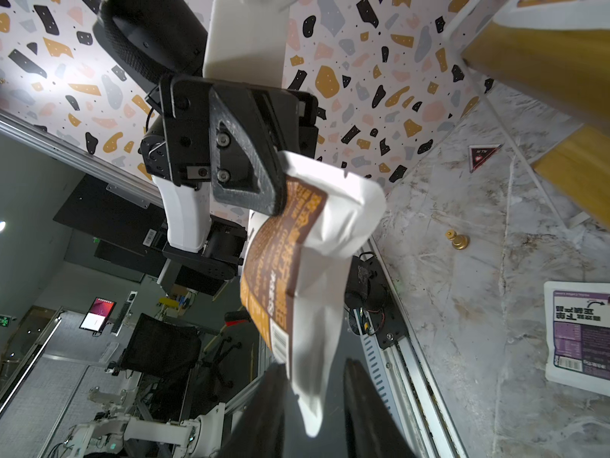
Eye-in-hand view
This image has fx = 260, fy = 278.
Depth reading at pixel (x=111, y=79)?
22.6 in
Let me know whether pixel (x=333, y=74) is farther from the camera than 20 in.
Yes
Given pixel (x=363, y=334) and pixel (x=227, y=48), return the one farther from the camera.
Pixel (x=363, y=334)
